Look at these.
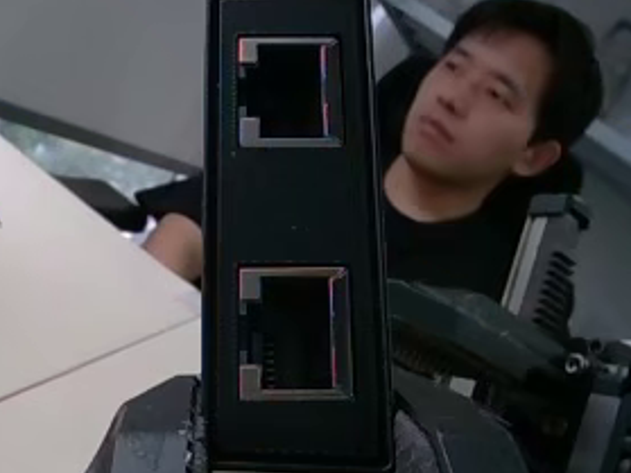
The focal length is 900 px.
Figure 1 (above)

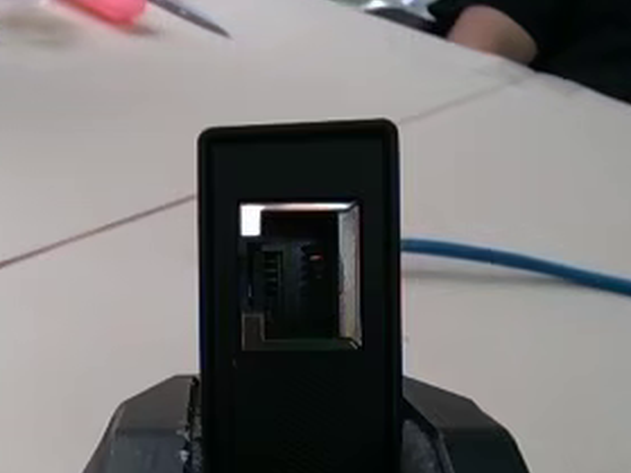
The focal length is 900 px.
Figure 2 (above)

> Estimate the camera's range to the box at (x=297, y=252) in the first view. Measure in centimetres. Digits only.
9.7
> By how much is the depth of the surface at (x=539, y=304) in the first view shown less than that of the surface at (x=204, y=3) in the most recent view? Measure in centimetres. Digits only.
38.6
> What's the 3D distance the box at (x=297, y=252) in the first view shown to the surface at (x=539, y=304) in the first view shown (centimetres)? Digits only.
12.8
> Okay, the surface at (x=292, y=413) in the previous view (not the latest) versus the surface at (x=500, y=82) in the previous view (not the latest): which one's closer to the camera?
surface at (x=292, y=413) in the previous view (not the latest)
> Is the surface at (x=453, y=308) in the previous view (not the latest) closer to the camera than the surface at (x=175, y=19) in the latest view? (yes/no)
Yes.
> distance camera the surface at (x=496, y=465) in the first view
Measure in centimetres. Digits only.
7.7
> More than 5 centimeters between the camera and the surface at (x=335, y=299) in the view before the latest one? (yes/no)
Yes.
